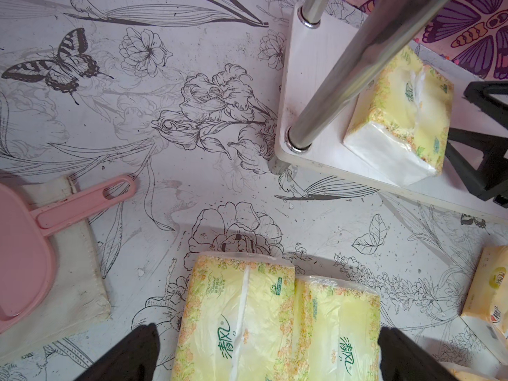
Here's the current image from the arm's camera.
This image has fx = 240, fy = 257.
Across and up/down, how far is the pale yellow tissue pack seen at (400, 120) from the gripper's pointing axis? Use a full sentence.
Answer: Aligning the claw with the pale yellow tissue pack seen at (400, 120) in the end effector's frame takes 12.2 cm right and 5.6 cm up.
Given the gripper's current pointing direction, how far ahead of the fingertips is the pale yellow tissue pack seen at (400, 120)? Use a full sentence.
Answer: Moving straight along its axis, the tool tip reaches the level of the pale yellow tissue pack seen at (400, 120) after 16.7 cm.
